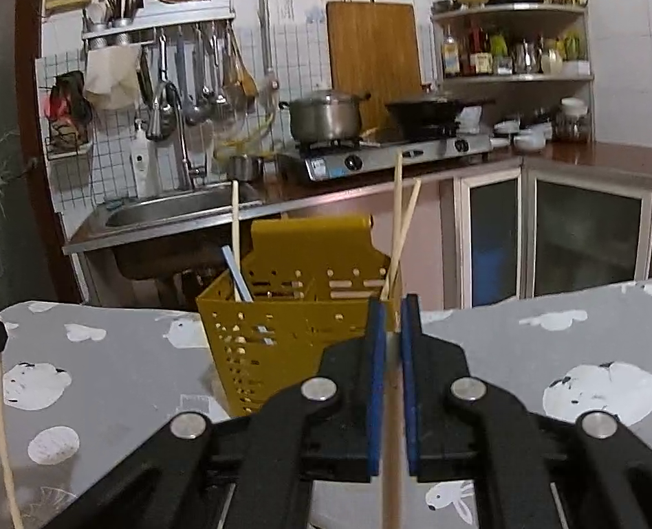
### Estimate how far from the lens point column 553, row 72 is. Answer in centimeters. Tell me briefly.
151 centimetres.

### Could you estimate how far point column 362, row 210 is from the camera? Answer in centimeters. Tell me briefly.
I'd estimate 129 centimetres.

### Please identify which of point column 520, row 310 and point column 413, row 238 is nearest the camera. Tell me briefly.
Point column 520, row 310, it seems.

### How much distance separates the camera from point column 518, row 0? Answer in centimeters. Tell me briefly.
It's 145 centimetres away.

